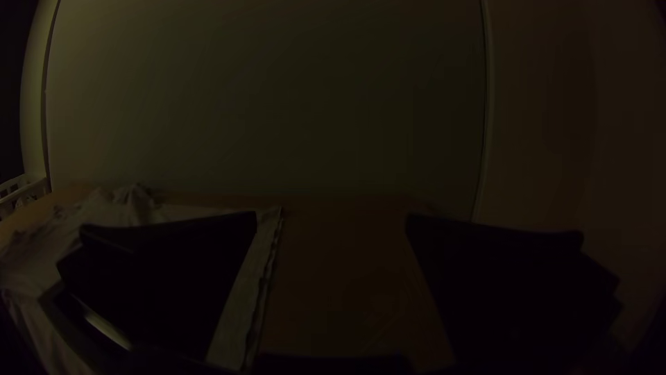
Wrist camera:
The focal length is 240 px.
Prompt: At what distance from the camera does the spot located at x=266, y=278 appear?
Response: Roughly 27.2 centimetres.

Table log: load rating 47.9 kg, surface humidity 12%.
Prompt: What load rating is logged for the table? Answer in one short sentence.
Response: The table's logged load rating is 47.9 kg.

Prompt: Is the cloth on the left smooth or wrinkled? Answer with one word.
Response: Wrinkled

Prompt: Give an estimate of the distance between the spot located at x=266, y=278 and the surface at x=435, y=89.
Response: Roughly 58.6 centimetres.

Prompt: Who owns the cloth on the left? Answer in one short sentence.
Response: The photo can't tell me who owns the cloth.

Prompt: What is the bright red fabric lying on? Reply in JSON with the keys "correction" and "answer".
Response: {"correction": "the fabric is pale, not bright red", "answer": "a brown surface"}

